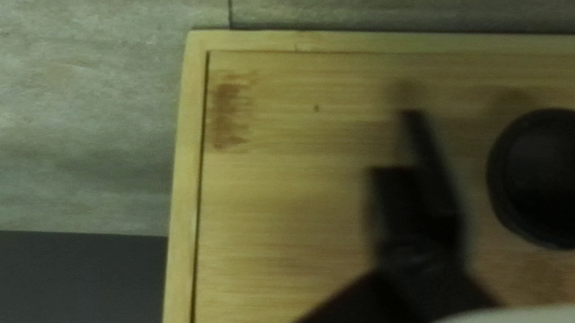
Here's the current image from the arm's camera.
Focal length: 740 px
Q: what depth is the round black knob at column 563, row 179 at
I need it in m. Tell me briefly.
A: About 0.155 metres from the camera.
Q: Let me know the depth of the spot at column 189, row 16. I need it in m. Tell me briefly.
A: Roughly 0.191 metres.
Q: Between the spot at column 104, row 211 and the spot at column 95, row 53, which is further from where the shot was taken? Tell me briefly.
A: The spot at column 104, row 211 sits farther back.
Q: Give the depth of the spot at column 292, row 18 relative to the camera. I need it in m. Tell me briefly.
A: I'd estimate 0.192 metres.
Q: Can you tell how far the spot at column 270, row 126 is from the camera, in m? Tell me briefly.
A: I'd say 0.183 metres.
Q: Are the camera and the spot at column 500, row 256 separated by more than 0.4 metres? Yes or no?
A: No
